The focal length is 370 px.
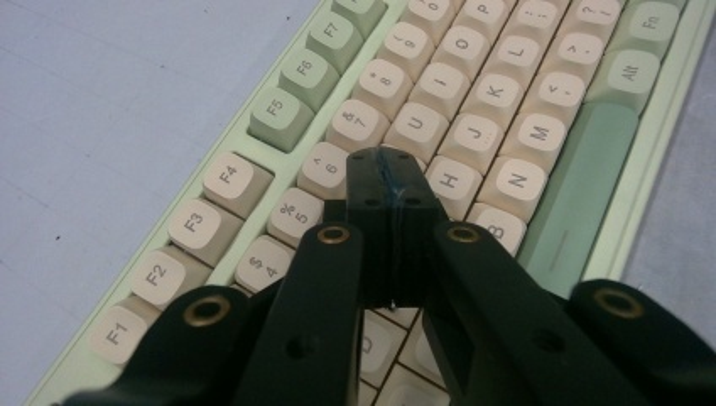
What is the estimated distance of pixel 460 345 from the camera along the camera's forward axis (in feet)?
0.24

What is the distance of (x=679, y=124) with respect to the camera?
5.69 inches

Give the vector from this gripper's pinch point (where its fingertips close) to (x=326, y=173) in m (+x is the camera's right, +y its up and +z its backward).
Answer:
(-0.015, 0.005, -0.012)

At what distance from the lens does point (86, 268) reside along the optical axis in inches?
6.29

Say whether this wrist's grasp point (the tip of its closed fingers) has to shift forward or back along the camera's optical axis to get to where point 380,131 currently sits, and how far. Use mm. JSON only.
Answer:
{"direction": "forward", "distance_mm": 19}

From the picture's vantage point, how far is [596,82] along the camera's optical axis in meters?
0.13

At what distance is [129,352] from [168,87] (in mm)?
139

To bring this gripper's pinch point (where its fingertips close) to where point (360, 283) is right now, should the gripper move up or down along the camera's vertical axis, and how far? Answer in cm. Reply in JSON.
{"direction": "down", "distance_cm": 1.9}

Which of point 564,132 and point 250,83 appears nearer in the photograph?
point 564,132

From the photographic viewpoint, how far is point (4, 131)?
19.7 centimetres

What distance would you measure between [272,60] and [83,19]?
0.13 metres

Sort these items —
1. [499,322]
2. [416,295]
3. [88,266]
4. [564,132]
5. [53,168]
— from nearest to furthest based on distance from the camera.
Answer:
[499,322], [416,295], [564,132], [88,266], [53,168]

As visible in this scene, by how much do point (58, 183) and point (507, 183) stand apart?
20.5cm

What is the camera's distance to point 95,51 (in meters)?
0.21

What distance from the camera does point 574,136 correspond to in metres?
0.12

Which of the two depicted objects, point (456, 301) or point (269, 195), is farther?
point (269, 195)

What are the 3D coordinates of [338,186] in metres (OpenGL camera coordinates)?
(-0.006, 0.005, -0.119)

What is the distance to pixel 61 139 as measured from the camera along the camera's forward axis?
18.9 centimetres

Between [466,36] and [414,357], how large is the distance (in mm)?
113

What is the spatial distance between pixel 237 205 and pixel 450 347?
80 millimetres

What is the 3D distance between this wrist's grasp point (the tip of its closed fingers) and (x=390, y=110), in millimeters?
36

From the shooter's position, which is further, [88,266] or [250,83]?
[250,83]

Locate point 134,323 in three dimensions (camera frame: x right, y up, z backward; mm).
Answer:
(-66, -36, -108)

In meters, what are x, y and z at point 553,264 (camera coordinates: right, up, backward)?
(0.056, -0.018, -0.106)

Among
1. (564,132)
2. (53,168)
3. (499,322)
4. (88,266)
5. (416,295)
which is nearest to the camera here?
(499,322)

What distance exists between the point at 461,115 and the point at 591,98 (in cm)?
4.6

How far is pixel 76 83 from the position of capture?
20.2 centimetres
